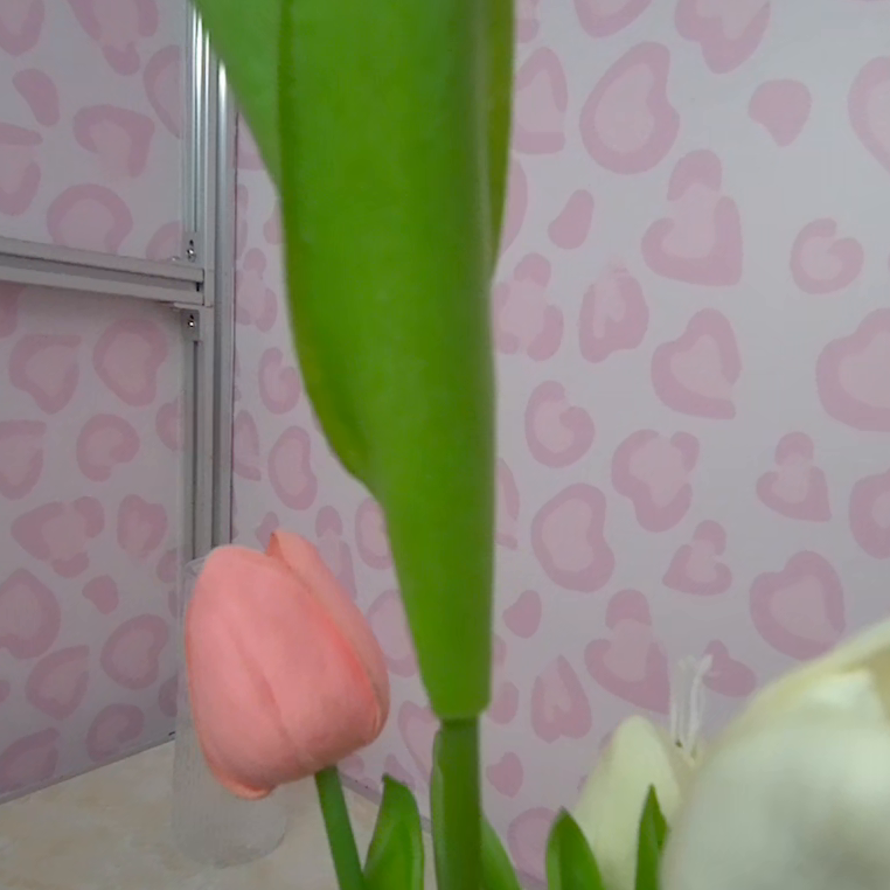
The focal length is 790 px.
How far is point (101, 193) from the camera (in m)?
0.661
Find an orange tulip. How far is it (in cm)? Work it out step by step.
Position in the image: (286, 655)
Endpoints: (224, 547), (320, 768)
Size in pixels = sqrt((320 - 224)^2 + (768 - 547)^2) = 241 px
Real size ≈ 4.2 cm
Distance from the camera = focal length * real size / size in pixels = 790 * 4.2 / 241 = 13.8 cm
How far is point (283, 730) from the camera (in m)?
0.138
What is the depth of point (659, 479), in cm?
51.9
